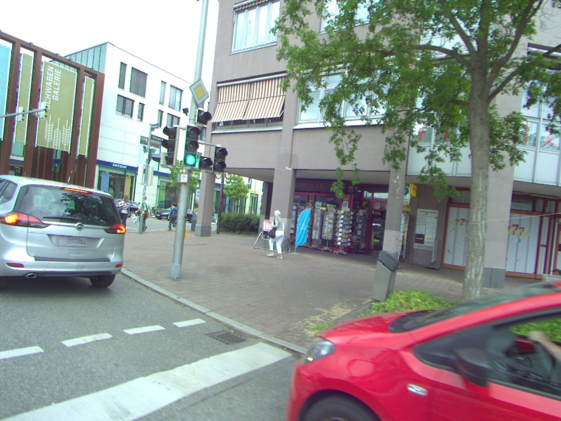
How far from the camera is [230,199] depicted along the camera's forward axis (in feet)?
159

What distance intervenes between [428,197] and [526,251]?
13.7 feet

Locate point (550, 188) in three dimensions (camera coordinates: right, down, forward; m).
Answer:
(9.29, -0.71, 11.85)

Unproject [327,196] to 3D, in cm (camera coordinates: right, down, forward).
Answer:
(219, -60, 1605)

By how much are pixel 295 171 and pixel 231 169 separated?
3898mm

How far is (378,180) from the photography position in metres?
14.9

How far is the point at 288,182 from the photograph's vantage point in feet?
46.4

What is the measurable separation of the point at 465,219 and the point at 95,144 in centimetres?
3454

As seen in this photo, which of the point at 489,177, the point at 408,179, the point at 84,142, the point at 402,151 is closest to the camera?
the point at 489,177

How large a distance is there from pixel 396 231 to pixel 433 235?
325 cm

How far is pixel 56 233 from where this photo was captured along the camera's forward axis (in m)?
4.86

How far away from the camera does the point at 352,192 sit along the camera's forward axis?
53.9 feet

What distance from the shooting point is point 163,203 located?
45651mm

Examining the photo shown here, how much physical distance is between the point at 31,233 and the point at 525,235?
15.7 m

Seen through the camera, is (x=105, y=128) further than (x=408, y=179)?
Yes

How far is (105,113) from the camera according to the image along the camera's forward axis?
125 ft

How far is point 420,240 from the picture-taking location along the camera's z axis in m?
14.2

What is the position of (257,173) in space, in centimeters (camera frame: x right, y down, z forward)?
(-112, -175, 1710)

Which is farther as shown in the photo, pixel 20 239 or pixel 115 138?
pixel 115 138

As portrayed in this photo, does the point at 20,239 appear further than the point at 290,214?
No

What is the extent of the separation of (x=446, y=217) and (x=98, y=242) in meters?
12.7

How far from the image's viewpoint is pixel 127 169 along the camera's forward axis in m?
40.6

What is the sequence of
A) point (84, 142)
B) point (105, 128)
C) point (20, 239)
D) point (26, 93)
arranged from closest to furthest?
point (20, 239) → point (26, 93) → point (84, 142) → point (105, 128)
